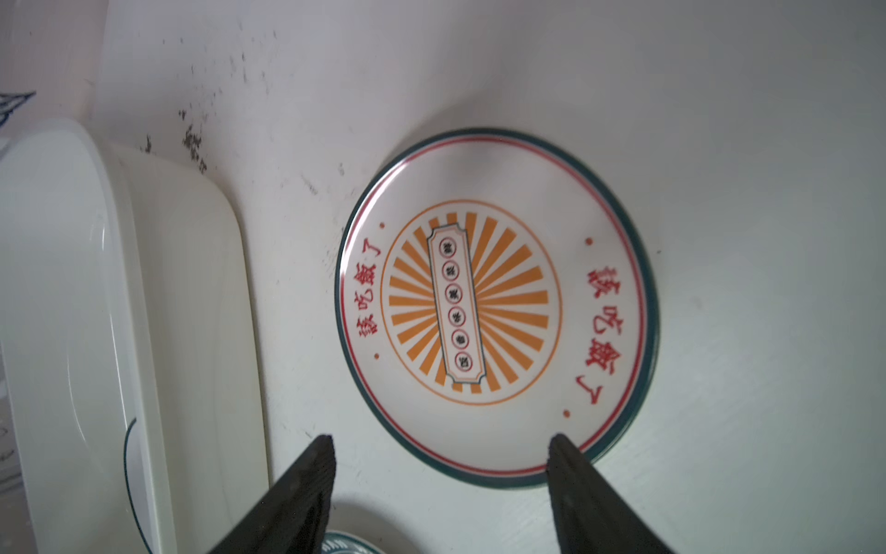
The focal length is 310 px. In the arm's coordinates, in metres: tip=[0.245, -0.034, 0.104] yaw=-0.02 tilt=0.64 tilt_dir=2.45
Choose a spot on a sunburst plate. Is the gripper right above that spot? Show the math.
Sunburst plate: at (480, 302)
Spot straight below the gripper: (518, 357)
Offset right in the image ≈ -0.022 m
Offset up in the image ≈ 0.027 m
Image right, in the arm's axes = (cos(yaw), sin(yaw)) = (cos(-0.02), sin(-0.02)) = (1.000, -0.020)
Image up, in the arm's axes = (-sin(yaw), cos(yaw)) = (0.020, 1.000)
Move = offset right · image right + offset up · image up = -0.022 · (1.000, -0.020) + 0.027 · (0.020, 1.000) = (-0.021, 0.027) m
New position = tip + move = (0.245, -0.034) + (-0.021, 0.027) = (0.224, -0.007) m
Distance to move = √((-0.021)² + 0.027²) = 0.034 m
Lined up (within 0.02 m)? 0.034 ≥ 0.02, so no
